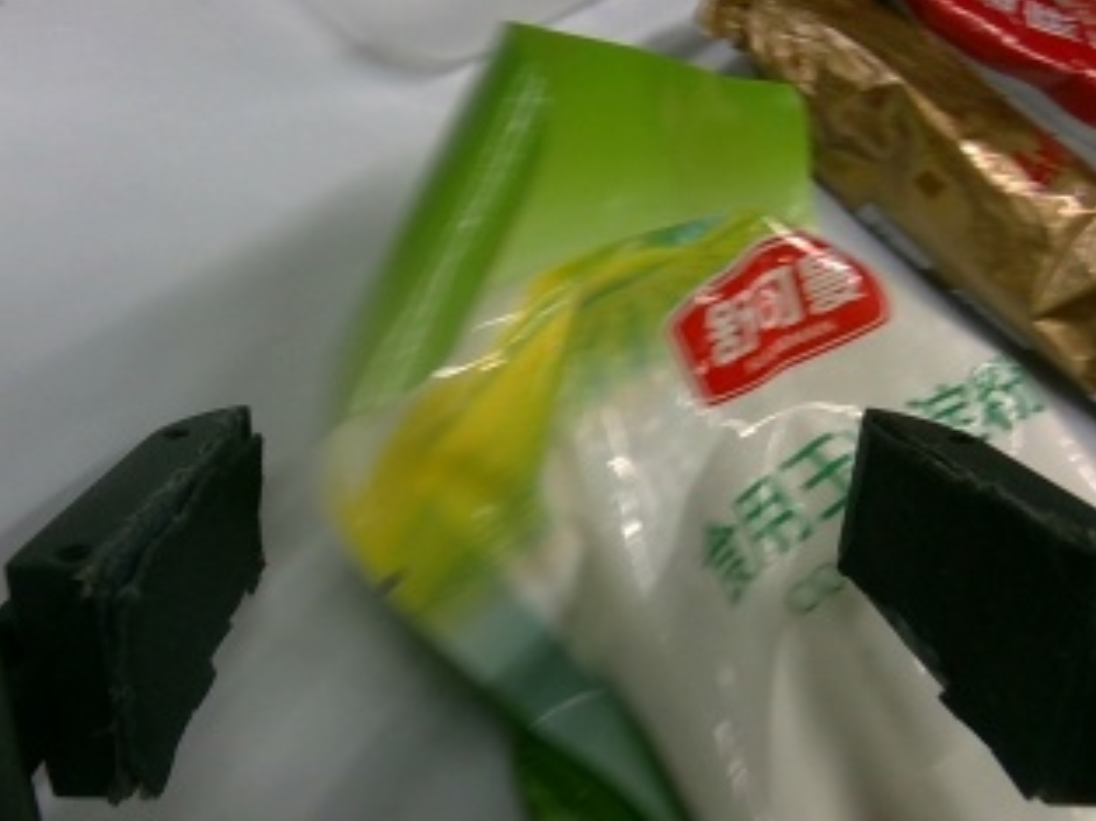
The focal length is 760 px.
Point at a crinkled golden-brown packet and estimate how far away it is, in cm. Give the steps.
Pixel: (961, 183)
Endpoints: (934, 270), (1045, 135)
Span in pixels = √((1045 - 934)² + (270 - 135)²) = 175 px
Real span ≈ 4.2 cm
Distance = focal length · real span / span in pixels = 760 · 4.2 / 175 = 18.2 cm
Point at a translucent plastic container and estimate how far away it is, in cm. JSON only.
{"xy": [427, 26], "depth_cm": 17.4}
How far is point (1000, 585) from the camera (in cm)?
7.2
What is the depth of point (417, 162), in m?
0.157
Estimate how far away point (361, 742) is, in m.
0.102
